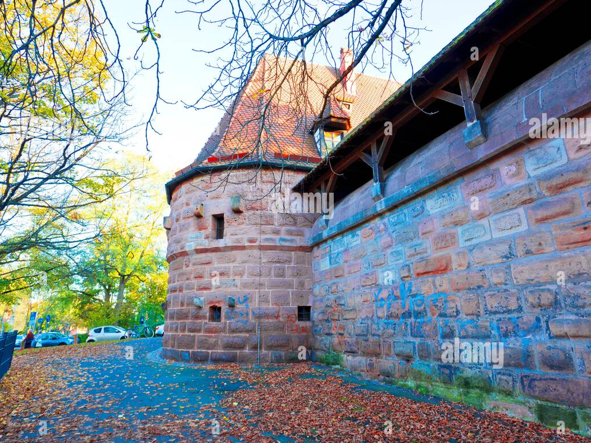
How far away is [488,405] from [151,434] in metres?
3.57

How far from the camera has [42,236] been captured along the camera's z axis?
979 cm

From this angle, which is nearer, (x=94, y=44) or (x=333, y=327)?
(x=94, y=44)

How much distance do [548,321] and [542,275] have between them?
0.45 metres

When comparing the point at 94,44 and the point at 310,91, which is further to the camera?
the point at 310,91

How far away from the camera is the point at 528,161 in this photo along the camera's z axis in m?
3.74

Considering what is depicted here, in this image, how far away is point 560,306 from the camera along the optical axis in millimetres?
3249

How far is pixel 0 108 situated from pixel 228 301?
7.75m

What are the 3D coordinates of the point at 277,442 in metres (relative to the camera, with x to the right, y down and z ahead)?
(-0.16, 2.01, 3.12)

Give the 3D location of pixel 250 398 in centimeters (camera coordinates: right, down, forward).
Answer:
(-62, 245, 475)

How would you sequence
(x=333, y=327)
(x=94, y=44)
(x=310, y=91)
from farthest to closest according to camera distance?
(x=310, y=91) > (x=333, y=327) > (x=94, y=44)

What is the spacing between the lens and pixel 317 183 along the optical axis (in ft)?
27.3

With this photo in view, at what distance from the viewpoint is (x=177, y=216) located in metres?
10.1

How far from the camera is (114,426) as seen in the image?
3.67 metres

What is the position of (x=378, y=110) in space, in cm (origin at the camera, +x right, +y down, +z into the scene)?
(126, -168, 530)

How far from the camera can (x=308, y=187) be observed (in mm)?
8599

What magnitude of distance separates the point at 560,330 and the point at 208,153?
31.4 ft

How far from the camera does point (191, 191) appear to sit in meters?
9.85

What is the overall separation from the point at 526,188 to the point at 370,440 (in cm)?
303

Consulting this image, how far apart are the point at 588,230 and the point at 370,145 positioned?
146 inches

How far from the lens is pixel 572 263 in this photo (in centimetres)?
320

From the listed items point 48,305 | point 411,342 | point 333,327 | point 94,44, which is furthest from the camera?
point 48,305

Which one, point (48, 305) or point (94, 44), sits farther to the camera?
point (48, 305)
